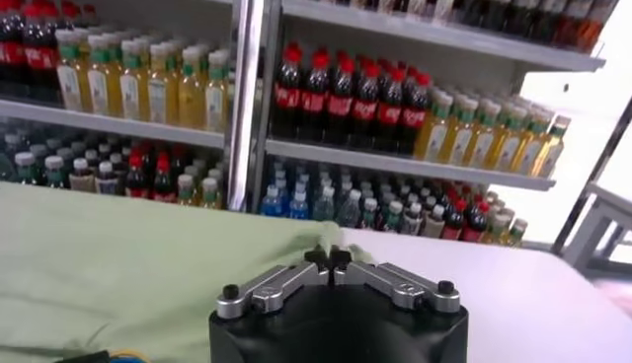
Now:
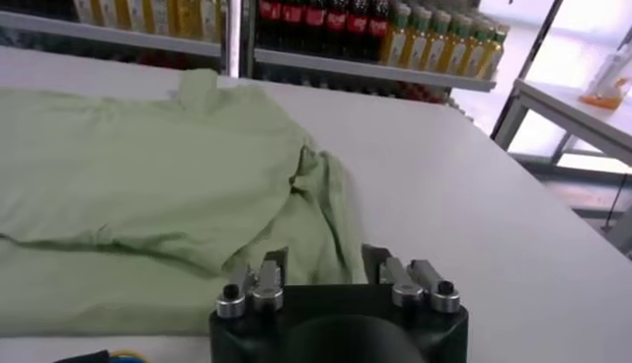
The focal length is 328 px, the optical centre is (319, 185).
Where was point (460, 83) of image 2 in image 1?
[511, 181]
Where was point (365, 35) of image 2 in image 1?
[399, 126]
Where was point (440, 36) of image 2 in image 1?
[488, 128]
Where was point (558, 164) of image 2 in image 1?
[611, 257]
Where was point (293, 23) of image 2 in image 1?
[314, 111]
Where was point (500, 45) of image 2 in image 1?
[559, 139]
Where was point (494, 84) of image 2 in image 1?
[553, 182]
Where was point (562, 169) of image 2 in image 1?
[616, 263]
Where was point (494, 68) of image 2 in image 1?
[552, 164]
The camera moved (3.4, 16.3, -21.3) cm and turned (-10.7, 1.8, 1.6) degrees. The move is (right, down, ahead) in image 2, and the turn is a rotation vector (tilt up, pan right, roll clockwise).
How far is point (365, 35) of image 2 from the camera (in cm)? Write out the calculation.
Same point in image 1: (399, 126)
Lens distortion: small
With the camera's turn undone = (399, 126) rotated by (10.7, -1.8, -1.6) degrees = (389, 58)
Parallax in x = 389 - 365 = 24 px
Pixels from centre = 389 - 319 = 70 px
Depth = (focal length · move right - pixels from centre · move ahead) / parallax = (328 · 3.4 - 70 · (-21.3)) / 24 = (1115.2 - (-1491)) / 24 = 2606.2 / 24 = 108.6 cm
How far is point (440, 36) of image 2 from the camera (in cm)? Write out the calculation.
Same point in image 1: (488, 128)
Lens distortion: small
With the camera's turn undone = (488, 128) rotated by (10.7, -1.8, -1.6) degrees = (481, 59)
Parallax in x = 481 - 440 = 41 px
Pixels from centre = 481 - 319 = 162 px
Depth = (focal length · move right - pixels from centre · move ahead) / parallax = (328 · 3.4 - 162 · (-21.3)) / 41 = (1115.2 - (-3450.6)) / 41 = 4565.8 / 41 = 111.4 cm
